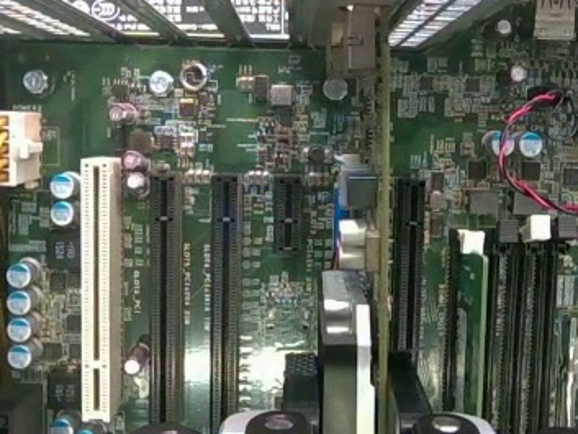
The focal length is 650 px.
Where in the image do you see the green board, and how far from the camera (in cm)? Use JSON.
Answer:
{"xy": [251, 313], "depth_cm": 22.6}

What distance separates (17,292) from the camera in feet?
0.72

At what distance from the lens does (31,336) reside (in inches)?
8.78

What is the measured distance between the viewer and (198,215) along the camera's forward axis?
22.1 cm

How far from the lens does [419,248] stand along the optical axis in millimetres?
219

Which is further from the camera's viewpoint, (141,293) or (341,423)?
(141,293)

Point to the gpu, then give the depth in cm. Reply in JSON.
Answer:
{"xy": [347, 330], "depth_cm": 13.6}

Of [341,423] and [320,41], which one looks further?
[320,41]

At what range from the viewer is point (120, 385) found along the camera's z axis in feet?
0.73

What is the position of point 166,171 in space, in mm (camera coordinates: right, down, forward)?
(-41, -16, 219)

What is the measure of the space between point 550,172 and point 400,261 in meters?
0.06

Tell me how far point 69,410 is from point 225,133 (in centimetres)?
10.9

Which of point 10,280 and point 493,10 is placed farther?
point 10,280

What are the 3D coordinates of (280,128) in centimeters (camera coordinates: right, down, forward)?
(-0.3, -3.0, 21.8)

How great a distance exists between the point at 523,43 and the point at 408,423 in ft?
0.47

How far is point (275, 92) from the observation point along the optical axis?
216mm

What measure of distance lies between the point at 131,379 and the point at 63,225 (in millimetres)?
57

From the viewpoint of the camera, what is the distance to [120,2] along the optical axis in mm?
151

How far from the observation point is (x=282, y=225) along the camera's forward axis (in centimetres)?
22.0
